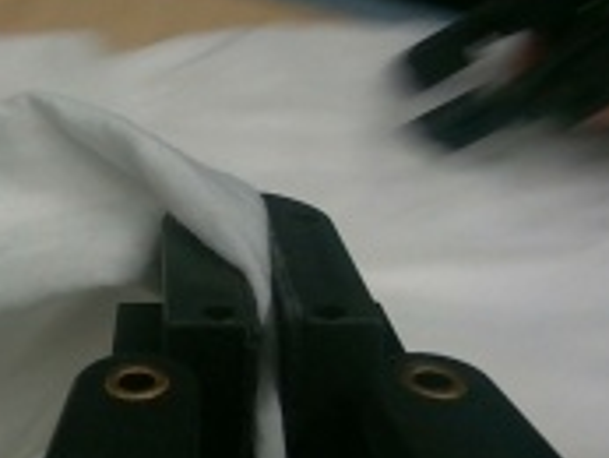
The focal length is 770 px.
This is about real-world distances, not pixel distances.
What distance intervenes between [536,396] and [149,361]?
262 millimetres

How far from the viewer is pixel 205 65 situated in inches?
16.58

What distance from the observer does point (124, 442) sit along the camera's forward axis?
6.4 centimetres

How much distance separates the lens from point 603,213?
37.8cm

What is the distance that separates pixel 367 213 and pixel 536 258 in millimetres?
75

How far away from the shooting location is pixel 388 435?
7.1 centimetres

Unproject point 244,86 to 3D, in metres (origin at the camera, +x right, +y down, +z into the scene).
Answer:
(-0.034, -0.077, 0.414)

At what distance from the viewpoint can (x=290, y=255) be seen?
95 mm

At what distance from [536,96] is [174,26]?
0.665 ft

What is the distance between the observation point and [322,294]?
85 millimetres

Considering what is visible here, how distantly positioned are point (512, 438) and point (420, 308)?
0.270 m

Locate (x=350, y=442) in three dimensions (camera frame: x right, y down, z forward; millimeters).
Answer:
(4, 22, 82)

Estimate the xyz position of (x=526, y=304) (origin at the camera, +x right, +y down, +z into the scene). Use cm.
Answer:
(9.0, 3.2, 34.1)

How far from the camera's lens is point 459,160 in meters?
0.395

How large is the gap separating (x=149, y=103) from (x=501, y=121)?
0.171m

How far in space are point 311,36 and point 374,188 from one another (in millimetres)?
123

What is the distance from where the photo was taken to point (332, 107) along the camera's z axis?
414 mm

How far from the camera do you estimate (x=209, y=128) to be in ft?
1.271
